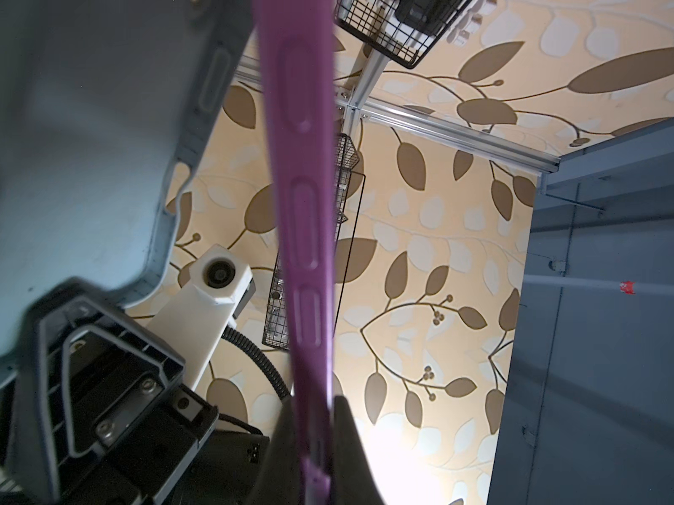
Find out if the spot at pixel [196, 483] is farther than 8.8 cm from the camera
Yes.

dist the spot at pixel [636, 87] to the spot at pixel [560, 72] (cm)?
Best guess: 12.3 cm.

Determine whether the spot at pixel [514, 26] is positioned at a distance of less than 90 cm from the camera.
Yes.

